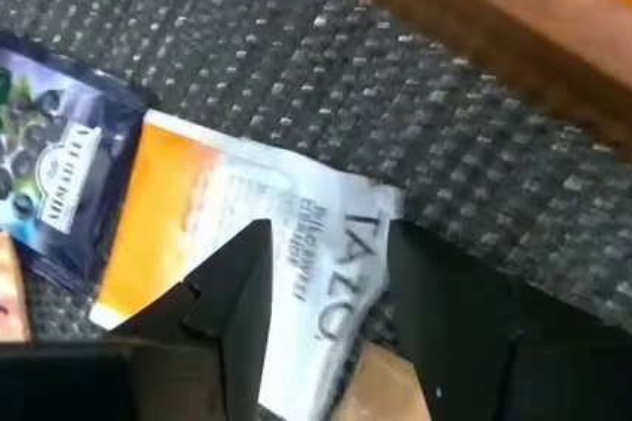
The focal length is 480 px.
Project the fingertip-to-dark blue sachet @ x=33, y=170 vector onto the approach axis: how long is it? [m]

0.046

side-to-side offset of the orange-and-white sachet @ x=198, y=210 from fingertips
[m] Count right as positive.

-0.036

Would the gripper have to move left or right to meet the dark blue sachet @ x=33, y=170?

left

